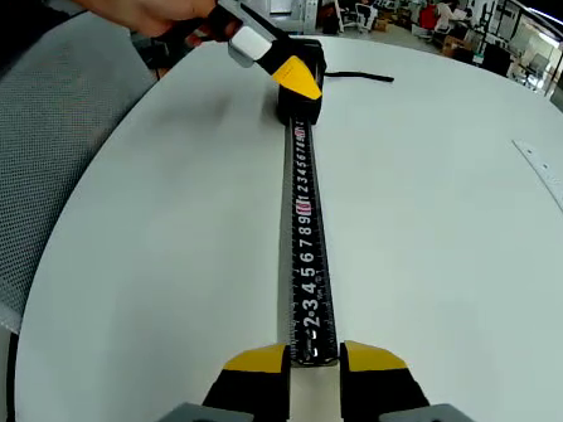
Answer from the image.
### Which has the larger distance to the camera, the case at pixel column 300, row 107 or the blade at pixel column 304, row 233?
The case

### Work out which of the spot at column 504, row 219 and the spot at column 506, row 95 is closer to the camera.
The spot at column 504, row 219

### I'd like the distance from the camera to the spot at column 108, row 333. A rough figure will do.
About 5 in

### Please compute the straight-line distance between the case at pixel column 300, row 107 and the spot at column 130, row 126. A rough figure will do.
About 9 in

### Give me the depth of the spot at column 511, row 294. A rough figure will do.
About 6 in

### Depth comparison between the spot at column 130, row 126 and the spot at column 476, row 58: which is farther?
The spot at column 476, row 58

